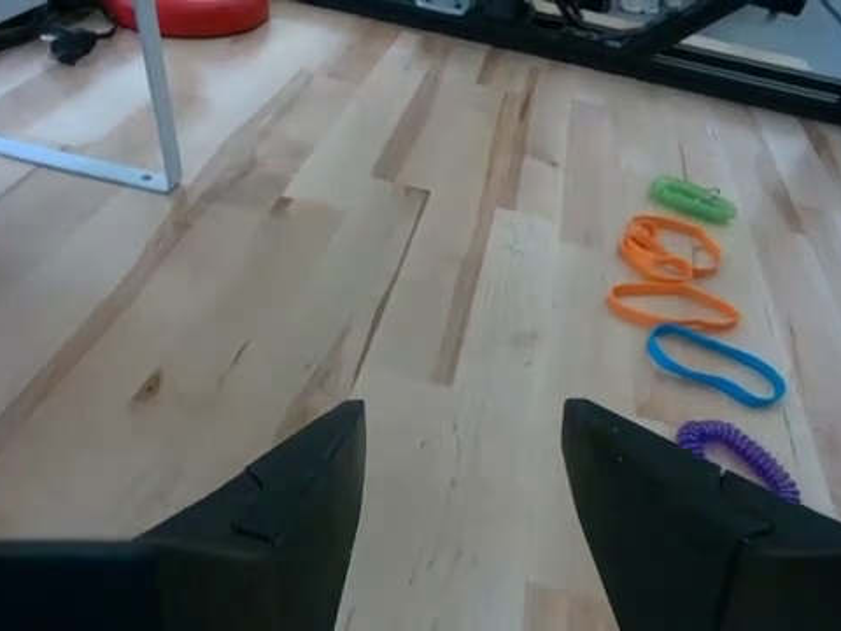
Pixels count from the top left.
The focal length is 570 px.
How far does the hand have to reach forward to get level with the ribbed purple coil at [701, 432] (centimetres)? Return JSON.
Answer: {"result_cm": 13.3}
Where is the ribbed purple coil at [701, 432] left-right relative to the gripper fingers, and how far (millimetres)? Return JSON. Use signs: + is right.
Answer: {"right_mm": 122}
